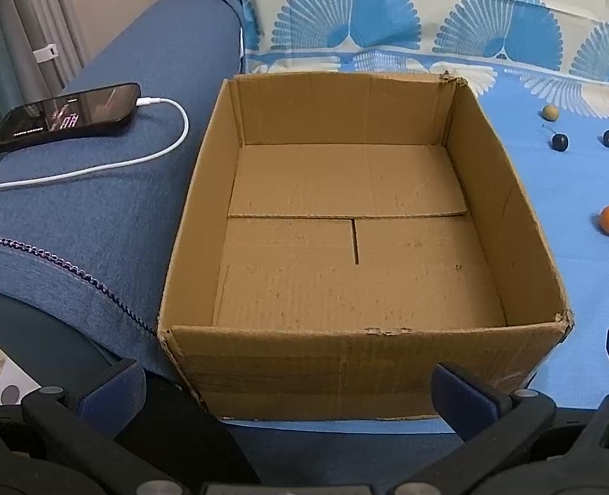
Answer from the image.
How far into the scene is the spot at (168,299), counting from the camera? Report lengths in centimeters. Round it.
Answer:
approx. 29 cm
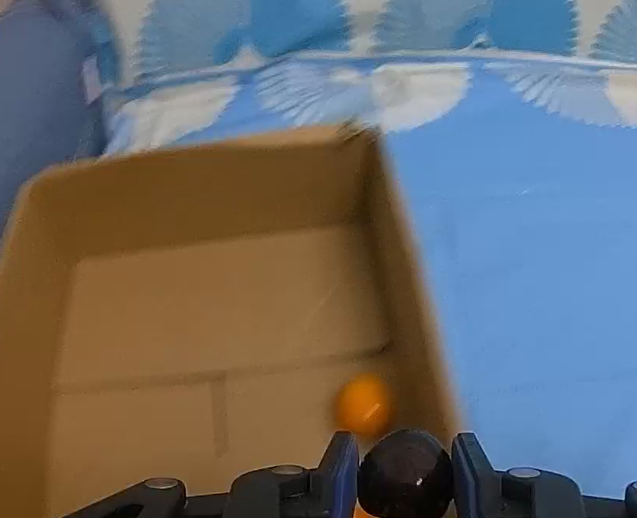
How far into the scene is the spot at (145,313), counting from the camera? Report lengths in centimeters. Round it.
Answer:
approx. 45 cm
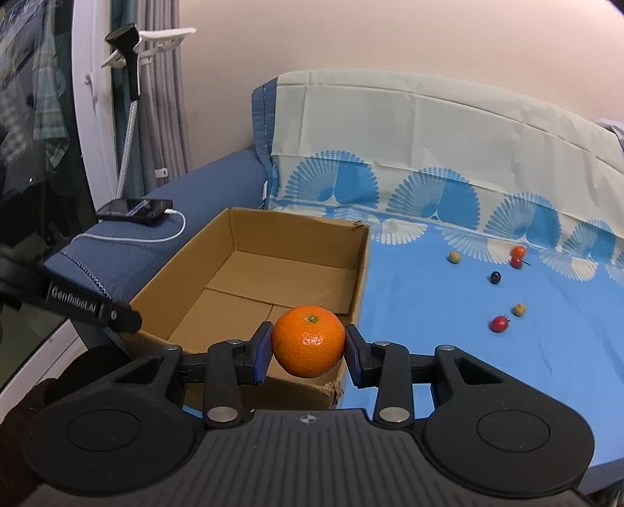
How far into the scene is the spot at (316,141), counting from the camera? Report lengths in centimeters. Round it.
Answer:
approx. 78 cm
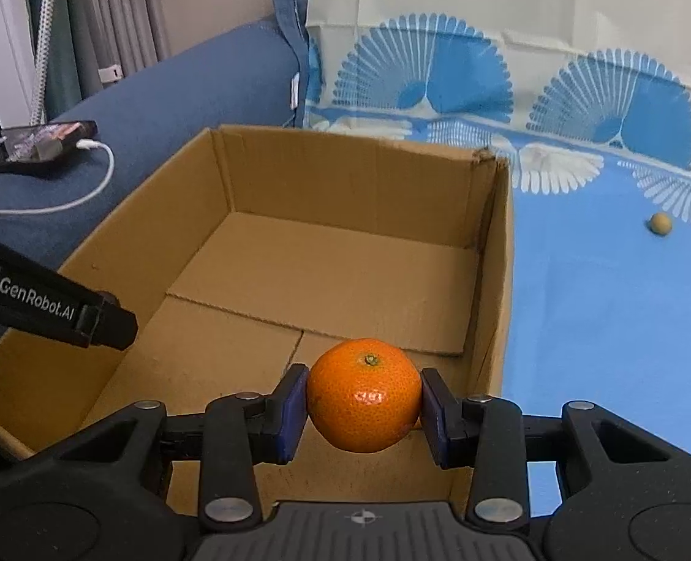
How far into the scene is the spot at (285,452), counting from the camera? Report lengths in centimeters. Round it.
Answer:
approx. 10 cm
